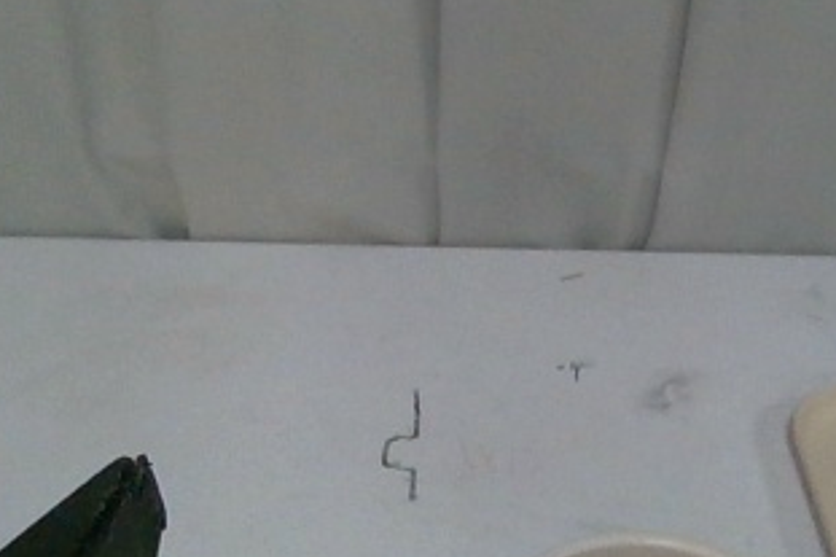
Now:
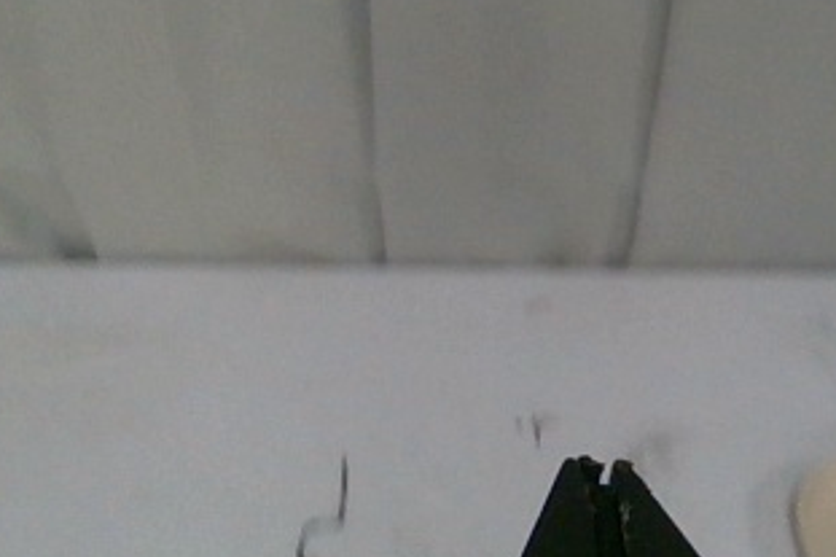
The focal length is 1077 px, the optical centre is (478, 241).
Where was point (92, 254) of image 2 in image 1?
[187, 235]
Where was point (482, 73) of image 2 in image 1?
[532, 75]
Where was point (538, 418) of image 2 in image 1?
[577, 363]
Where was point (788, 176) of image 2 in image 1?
[785, 166]
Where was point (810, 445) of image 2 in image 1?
[805, 385]
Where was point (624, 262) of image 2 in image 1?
[646, 244]
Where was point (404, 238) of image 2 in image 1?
[458, 220]
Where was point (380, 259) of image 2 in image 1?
[436, 241]
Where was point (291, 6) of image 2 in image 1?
[377, 16]
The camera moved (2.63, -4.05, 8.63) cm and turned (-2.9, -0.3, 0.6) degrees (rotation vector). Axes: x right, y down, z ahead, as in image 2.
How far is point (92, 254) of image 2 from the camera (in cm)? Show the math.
In image 1: (187, 235)
Lens distortion: small
With the camera's turn undone = (187, 235) rotated by (2.9, 0.3, -0.6) degrees = (192, 183)
Parallax in x = 192 − 92 = 100 px
Pixels from centre = 192 − 478 = -286 px
Depth = (focal length × move right − pixels from centre × move ahead) / parallax = (1077 × 2.63 − (-286) × 8.63) / 100 = (2832.51 − (-2468.18)) / 100 = 5300.69 / 100 = 53.0 cm
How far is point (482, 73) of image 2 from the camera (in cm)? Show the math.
In image 1: (532, 75)
Lens distortion: small
With the camera's turn undone = (532, 75) rotated by (2.9, 0.3, -0.6) degrees = (536, 18)
Parallax in y = 18 − 73 = -55 px
Pixels from centre = 18 − 241 = -223 px
Depth = (focal length × move down − pixels from centre × move ahead) / parallax = (1077 × (-4.05) − (-223) × 8.63) / (-55) = (-4361.85 − (-1924.49)) / (-55) = -2437.36 / (-55) = 44.3 cm
